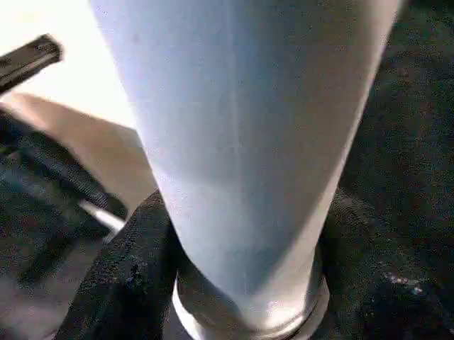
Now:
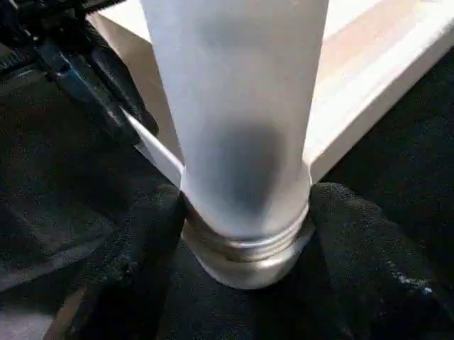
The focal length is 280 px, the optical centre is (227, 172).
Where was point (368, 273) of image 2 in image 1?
on the gripper
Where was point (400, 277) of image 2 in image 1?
on the gripper
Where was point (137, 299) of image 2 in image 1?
on the gripper
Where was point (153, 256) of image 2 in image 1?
on the gripper
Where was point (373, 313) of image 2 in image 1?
on the gripper
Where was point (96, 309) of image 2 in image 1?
on the gripper
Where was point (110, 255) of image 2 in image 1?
on the gripper
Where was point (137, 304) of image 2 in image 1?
on the gripper
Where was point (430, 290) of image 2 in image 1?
on the gripper
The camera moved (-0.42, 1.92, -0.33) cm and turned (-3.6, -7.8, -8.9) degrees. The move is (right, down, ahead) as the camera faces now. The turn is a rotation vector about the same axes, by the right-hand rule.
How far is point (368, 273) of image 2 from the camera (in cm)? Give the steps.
Same point in image 1: it moves with the camera, so can't triangulate
Depth by eye ≈ 6.6 cm
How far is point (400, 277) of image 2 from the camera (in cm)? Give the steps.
Same point in image 1: it moves with the camera, so can't triangulate
Depth by eye ≈ 5.8 cm
